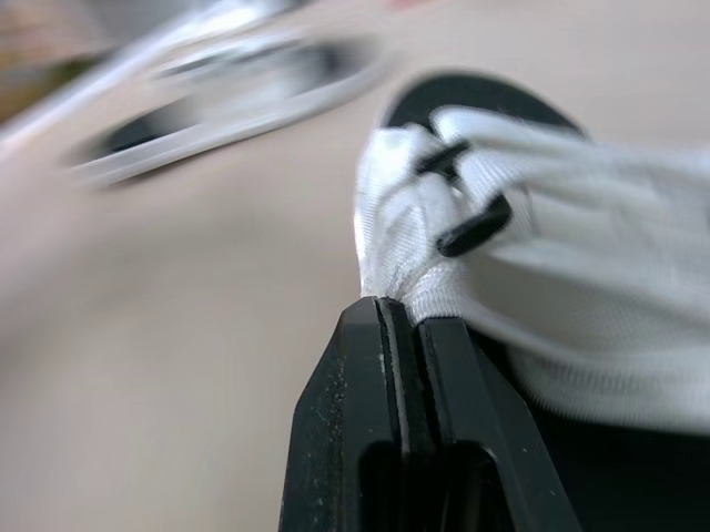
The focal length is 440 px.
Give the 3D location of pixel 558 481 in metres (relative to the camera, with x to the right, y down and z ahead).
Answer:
(0.027, 0.028, 0.056)

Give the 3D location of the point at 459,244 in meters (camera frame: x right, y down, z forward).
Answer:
(0.020, -0.004, 0.084)

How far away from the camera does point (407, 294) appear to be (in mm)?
81

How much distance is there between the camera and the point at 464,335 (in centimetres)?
7.2

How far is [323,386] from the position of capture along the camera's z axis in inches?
2.58

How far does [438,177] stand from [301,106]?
0.938ft

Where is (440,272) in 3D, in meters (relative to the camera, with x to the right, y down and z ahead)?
(0.016, 0.001, 0.082)

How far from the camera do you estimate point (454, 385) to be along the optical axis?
0.063m

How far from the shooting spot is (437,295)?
7.9 cm

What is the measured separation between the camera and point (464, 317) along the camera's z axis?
78 mm

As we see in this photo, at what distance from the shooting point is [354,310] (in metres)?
0.077

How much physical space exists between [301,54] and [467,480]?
0.356 meters

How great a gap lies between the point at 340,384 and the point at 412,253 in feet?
0.107

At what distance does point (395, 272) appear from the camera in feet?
0.283

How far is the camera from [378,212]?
0.099 meters

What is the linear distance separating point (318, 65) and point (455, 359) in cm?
33.8
